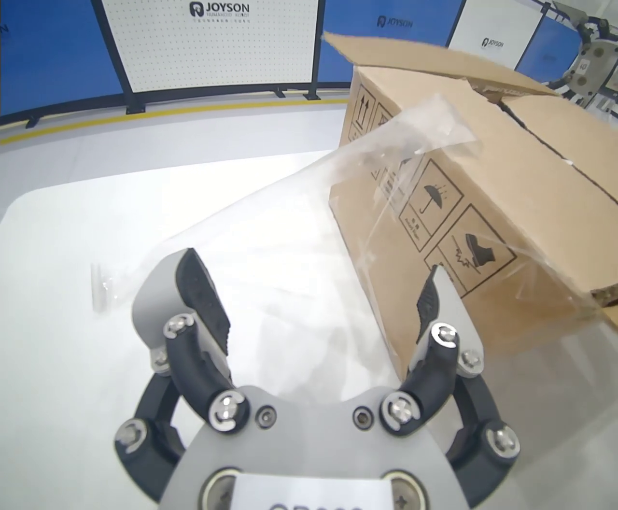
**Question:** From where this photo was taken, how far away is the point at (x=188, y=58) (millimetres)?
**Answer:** 1625 millimetres

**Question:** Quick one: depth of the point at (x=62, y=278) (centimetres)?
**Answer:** 22.0 centimetres

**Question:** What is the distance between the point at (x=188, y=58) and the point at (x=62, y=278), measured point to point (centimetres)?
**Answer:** 216.7 centimetres

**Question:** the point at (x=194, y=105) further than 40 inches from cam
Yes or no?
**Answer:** yes

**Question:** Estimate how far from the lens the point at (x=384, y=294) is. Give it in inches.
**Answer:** 8.5 inches

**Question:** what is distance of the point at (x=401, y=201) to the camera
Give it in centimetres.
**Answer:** 17.3 centimetres

